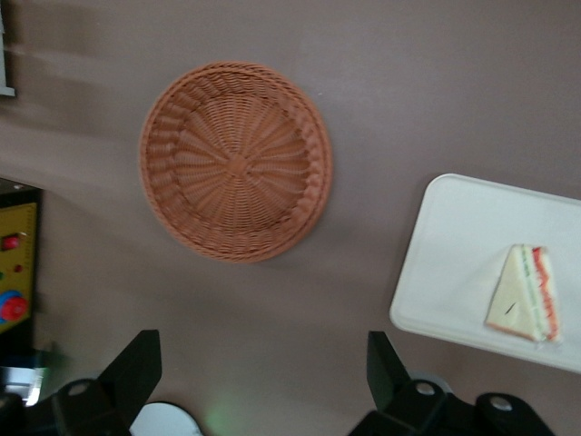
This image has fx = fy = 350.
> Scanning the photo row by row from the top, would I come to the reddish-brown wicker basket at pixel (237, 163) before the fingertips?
yes
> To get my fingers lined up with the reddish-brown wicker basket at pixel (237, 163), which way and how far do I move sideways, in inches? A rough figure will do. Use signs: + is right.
-3
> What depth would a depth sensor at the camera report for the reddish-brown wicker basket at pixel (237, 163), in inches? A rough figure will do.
22
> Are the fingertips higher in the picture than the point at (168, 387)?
yes
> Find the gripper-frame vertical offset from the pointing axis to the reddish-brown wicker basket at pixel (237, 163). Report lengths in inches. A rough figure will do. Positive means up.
+3
